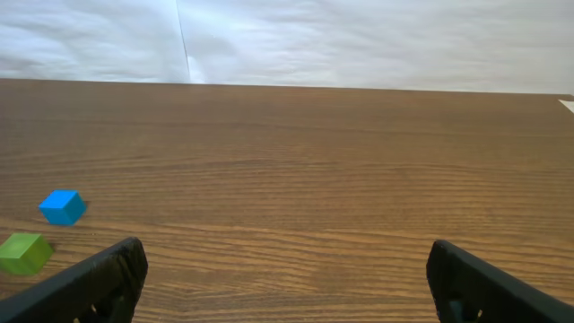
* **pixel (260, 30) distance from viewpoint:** 22.0 inches
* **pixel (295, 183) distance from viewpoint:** 14.7 inches
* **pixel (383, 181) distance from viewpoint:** 14.8 inches
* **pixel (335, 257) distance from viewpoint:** 11.2 inches
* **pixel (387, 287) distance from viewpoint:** 10.3 inches
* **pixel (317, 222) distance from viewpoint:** 12.6 inches
